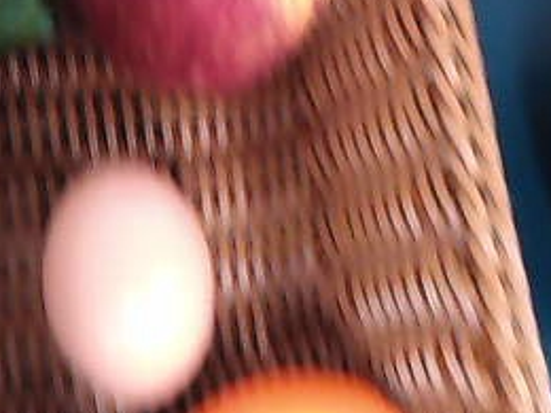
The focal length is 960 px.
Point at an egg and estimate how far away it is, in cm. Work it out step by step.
Pixel: (128, 272)
Edge pixels: (128, 162), (128, 405)
Size in the image = 405 - 162 = 243 px
Physical size ≈ 6.2 cm
Distance from the camera = focal length * physical size / size in the image = 960 * 6.2 / 243 = 24.5 cm
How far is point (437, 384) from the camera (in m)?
0.254
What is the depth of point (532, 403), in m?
0.238
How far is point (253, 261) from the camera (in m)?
0.282
